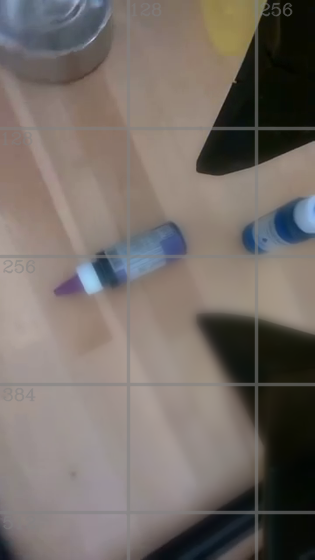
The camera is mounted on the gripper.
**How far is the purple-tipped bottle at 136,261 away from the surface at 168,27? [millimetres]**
281

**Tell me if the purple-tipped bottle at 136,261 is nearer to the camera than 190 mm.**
no

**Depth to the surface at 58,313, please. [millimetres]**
265

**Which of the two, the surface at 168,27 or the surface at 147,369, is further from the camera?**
surface at 168,27

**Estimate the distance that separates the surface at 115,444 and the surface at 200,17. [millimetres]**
472

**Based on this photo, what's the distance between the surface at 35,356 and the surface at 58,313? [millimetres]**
43

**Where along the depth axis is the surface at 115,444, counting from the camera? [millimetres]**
259

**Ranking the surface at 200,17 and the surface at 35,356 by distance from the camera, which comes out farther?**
surface at 200,17

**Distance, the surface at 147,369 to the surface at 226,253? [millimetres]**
145

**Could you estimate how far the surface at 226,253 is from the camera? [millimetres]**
305

